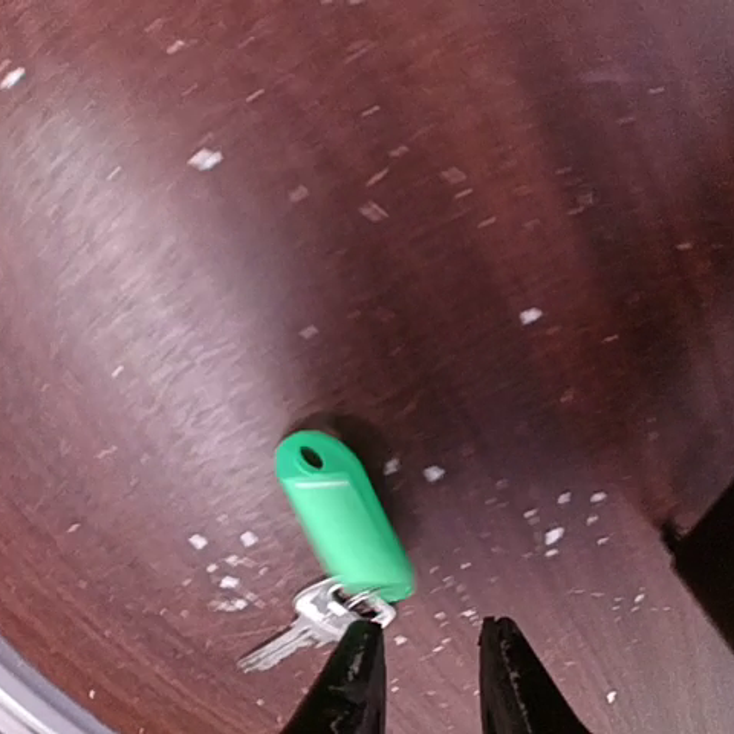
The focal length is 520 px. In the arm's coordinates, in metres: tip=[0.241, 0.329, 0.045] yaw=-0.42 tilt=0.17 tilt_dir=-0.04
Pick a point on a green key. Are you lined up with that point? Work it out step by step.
Green key: at (331, 493)
Going straight down, the gripper lands at: (410, 547)
Gap right in the image ≈ -0.017 m
Gap up in the image ≈ 0.021 m
Image right, in the arm's axes = (cos(yaw), sin(yaw)) = (cos(-0.42), sin(-0.42)) = (0.913, -0.408)
Image up, in the arm's axes = (-sin(yaw), cos(yaw)) = (0.408, 0.913)
Move = gap right · image right + gap up · image up = -0.017 · (0.913, -0.408) + 0.021 · (0.408, 0.913) = (-0.007, 0.026) m
Target = tip + move = (0.241, 0.329) + (-0.007, 0.026) = (0.234, 0.355) m
Distance to move = √((-0.007)² + 0.026²) = 0.027 m
Lined up (within 0.02 m)? 0.027 ≥ 0.02, so no
